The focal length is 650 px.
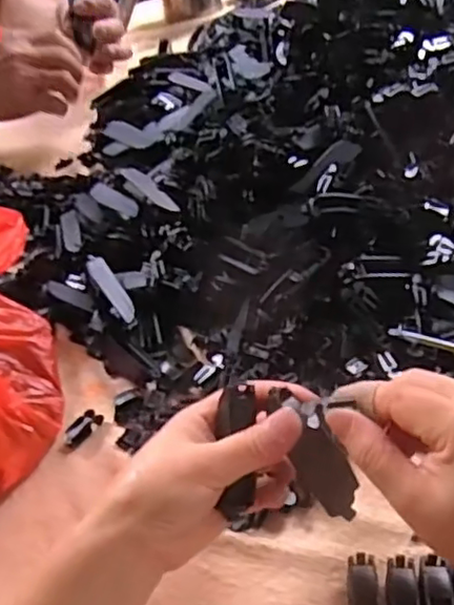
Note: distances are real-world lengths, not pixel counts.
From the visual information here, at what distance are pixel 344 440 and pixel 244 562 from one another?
128 mm

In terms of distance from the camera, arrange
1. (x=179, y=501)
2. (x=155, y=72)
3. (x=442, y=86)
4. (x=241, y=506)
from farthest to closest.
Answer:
(x=155, y=72), (x=442, y=86), (x=241, y=506), (x=179, y=501)

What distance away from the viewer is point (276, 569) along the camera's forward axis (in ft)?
1.221

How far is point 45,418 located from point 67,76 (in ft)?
1.398

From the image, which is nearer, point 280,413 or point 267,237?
point 280,413

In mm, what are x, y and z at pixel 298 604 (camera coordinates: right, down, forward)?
(41, 172, 356)

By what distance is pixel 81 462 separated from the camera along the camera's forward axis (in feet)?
1.471

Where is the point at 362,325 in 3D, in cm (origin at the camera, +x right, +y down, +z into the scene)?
(9.9, 1.7, 47.1)

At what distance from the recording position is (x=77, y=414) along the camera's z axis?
46.9 cm

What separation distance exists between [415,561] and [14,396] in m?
0.283

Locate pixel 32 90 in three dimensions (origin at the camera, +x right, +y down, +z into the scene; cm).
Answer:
(-20.4, -22.1, 71.5)

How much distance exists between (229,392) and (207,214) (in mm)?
241

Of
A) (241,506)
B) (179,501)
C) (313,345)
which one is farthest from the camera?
(313,345)

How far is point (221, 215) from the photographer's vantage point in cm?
54.0

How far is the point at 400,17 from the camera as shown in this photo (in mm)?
561

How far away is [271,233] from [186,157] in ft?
0.428

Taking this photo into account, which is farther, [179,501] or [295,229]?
[295,229]

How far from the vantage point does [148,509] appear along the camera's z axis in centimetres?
29.7

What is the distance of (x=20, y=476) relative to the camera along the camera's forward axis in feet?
1.412

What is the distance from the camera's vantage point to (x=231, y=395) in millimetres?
332

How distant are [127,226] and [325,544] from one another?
311mm

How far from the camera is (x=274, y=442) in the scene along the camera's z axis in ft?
1.025

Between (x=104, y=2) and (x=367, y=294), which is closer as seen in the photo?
(x=367, y=294)
